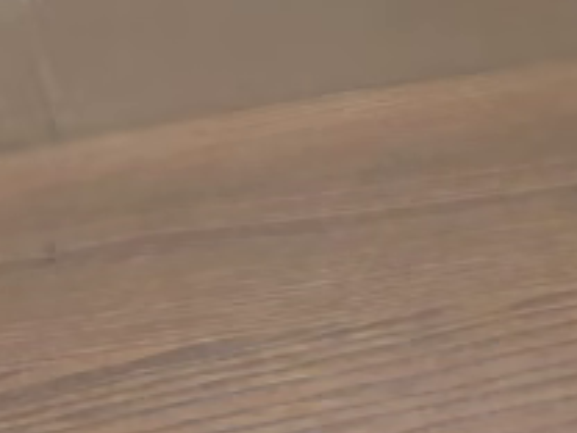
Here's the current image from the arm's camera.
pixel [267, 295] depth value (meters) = 0.440
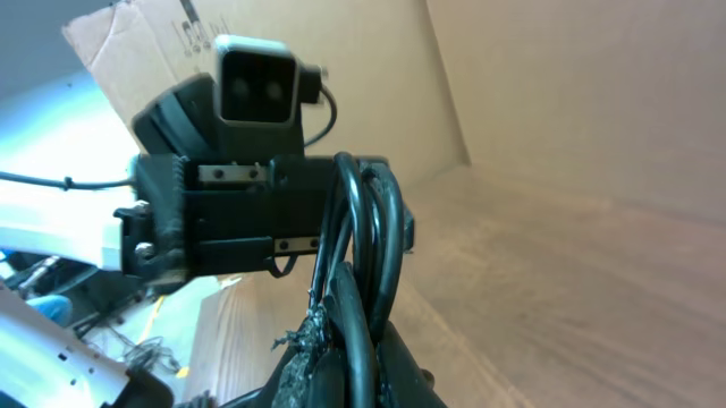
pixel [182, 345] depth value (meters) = 2.345
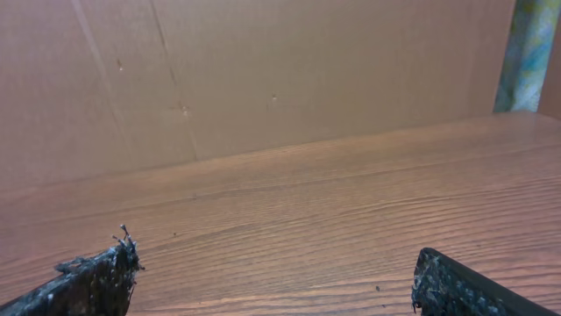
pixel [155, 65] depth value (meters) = 0.560
